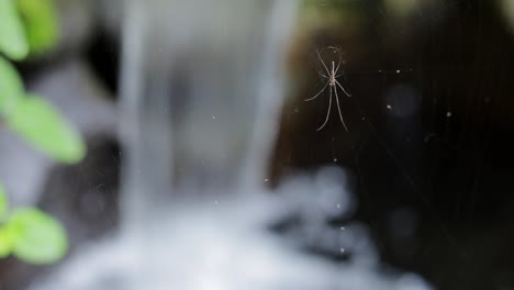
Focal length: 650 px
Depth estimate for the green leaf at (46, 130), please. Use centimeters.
It's 35.5 cm away.
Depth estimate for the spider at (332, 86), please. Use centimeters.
It's 33.5 cm away.
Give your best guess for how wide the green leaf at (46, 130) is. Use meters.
It measures about 0.022 m.
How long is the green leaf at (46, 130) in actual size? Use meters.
Around 0.046 m, longest side.
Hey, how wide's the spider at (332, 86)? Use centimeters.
I'd put it at 2.3 cm.
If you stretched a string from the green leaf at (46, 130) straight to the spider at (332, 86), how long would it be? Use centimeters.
approx 15.6 cm
